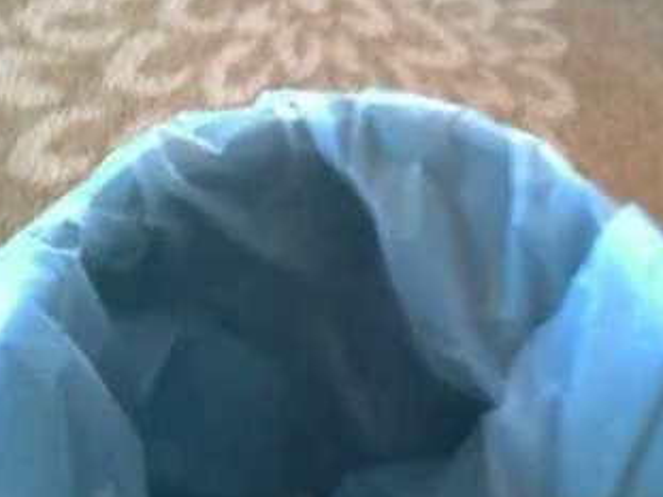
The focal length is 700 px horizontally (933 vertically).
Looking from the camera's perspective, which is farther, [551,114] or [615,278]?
[551,114]

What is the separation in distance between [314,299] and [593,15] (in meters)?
0.522

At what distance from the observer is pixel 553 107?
56.2 centimetres

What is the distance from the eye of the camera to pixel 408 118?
17.5cm

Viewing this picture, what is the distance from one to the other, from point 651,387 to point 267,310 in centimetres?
10.3

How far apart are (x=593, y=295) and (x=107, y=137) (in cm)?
35.3

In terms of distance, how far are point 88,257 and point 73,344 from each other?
0.014 metres

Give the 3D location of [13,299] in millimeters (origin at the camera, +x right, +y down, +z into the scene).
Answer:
(-56, 7, 136)

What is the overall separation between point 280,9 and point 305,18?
19 millimetres

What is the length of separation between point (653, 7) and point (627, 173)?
0.550ft

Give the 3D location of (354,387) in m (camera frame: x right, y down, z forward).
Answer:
(0.007, 0.030, 0.204)

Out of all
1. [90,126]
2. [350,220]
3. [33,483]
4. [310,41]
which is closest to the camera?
[33,483]

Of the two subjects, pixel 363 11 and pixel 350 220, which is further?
pixel 363 11

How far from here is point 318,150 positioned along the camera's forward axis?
169 millimetres

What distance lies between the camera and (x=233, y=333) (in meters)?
0.188

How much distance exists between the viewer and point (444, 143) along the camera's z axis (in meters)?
0.176

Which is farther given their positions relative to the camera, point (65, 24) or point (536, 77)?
point (536, 77)

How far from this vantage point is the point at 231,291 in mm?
180

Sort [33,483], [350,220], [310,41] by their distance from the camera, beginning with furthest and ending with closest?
[310,41]
[350,220]
[33,483]

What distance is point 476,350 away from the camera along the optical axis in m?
0.195

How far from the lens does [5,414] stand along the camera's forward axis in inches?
5.14

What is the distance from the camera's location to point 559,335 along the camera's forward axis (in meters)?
0.191

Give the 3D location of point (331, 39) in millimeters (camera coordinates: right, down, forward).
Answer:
(3, -116, 534)
